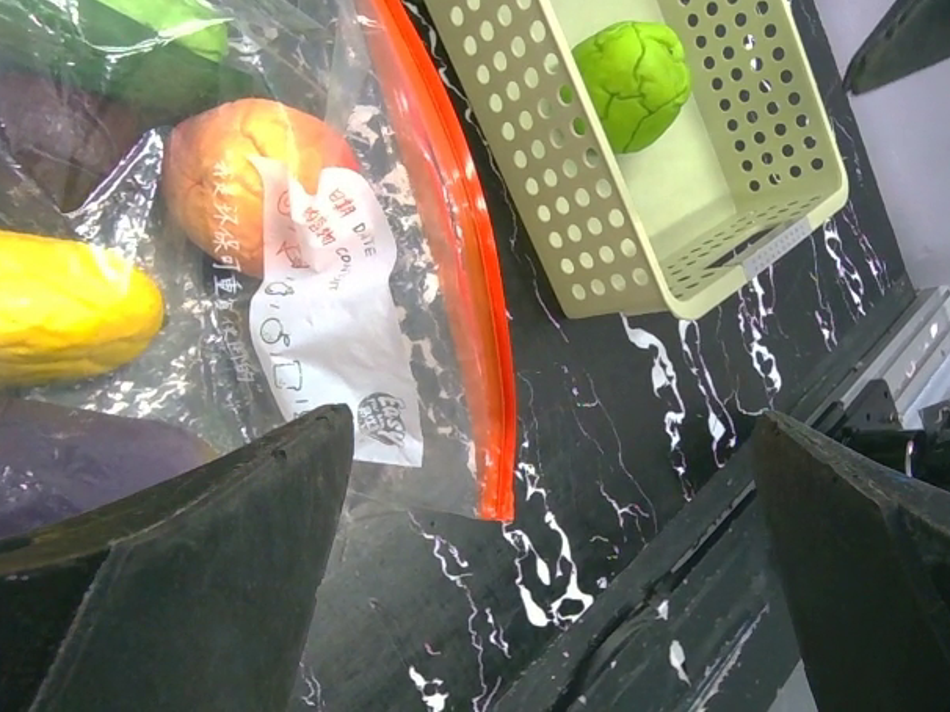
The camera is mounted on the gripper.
lateral move to align with the purple eggplant at column 21, row 461:
13.8 cm left
depth at the purple eggplant at column 21, row 461:
17.4 cm
